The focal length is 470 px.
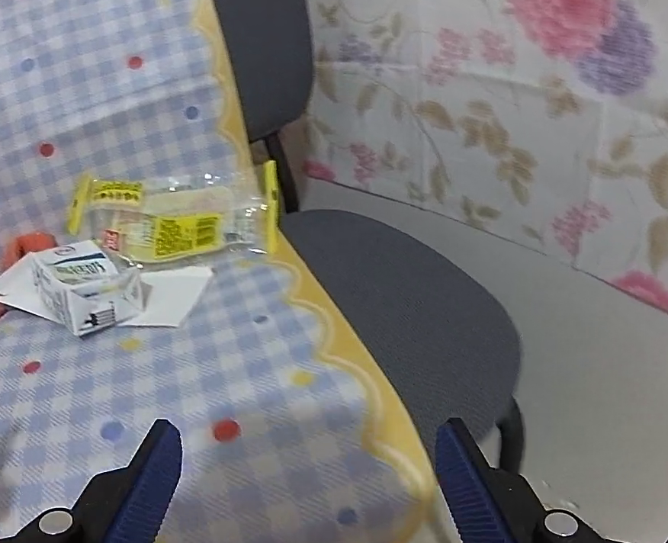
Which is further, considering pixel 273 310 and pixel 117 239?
pixel 117 239

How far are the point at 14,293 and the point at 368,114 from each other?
1.549 feet

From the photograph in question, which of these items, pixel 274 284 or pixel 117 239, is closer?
pixel 274 284

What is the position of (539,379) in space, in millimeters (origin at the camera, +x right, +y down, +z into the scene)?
(271, 136, 563)

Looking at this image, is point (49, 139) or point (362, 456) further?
point (49, 139)

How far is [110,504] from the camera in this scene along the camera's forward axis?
0.07m

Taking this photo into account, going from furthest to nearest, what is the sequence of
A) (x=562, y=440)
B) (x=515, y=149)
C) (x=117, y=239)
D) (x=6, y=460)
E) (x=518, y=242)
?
(x=562, y=440), (x=518, y=242), (x=515, y=149), (x=117, y=239), (x=6, y=460)

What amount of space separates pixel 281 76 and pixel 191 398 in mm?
362

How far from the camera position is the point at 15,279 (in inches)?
14.82

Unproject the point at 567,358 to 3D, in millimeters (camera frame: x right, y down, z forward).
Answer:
(286, 100, 516)

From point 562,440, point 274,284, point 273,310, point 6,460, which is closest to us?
point 6,460

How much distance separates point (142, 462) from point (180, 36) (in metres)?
0.46

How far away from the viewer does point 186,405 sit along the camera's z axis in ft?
0.87

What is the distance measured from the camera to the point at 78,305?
0.31 meters

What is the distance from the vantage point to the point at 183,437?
9.61 inches

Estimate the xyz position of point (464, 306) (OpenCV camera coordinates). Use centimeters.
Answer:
(9.3, 2.4, 32.5)

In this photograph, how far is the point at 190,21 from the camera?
43.2 cm

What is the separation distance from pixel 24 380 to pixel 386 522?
269mm

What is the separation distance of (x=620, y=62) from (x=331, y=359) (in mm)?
364

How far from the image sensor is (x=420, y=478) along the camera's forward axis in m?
0.23

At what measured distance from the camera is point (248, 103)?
47.9 cm

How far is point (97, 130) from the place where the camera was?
0.43 m

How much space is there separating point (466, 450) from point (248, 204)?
0.39 m
